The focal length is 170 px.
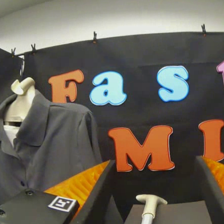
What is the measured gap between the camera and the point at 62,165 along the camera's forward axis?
1.152ft

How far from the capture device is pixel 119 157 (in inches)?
38.76

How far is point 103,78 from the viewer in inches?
42.35

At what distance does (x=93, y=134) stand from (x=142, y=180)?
74.8cm

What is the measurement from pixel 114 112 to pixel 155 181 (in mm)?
557

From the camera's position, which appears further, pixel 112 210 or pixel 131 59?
pixel 131 59

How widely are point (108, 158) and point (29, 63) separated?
1157 millimetres

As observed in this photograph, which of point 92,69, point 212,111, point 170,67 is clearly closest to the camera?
point 212,111

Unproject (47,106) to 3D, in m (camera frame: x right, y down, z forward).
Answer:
(-0.163, -0.012, 0.394)

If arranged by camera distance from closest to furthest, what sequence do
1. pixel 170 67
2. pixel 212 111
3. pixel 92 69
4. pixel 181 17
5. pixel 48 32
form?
pixel 212 111
pixel 170 67
pixel 92 69
pixel 181 17
pixel 48 32

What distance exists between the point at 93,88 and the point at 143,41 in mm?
519

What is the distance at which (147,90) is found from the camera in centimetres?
98.8

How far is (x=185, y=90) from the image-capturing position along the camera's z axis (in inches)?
36.40

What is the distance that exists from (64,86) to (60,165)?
0.904 metres

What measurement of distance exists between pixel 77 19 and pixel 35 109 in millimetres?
1820

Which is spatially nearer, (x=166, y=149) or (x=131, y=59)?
(x=166, y=149)

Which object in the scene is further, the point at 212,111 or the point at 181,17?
the point at 181,17

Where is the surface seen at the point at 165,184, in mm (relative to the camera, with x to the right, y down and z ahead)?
(297, 535, 908)

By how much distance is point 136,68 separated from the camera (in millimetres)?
1026

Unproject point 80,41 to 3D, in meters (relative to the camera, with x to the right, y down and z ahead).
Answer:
(-0.292, -0.640, 1.222)

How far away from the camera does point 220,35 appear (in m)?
0.904

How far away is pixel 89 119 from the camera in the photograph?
38.2cm

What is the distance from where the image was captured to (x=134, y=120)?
3.242 feet
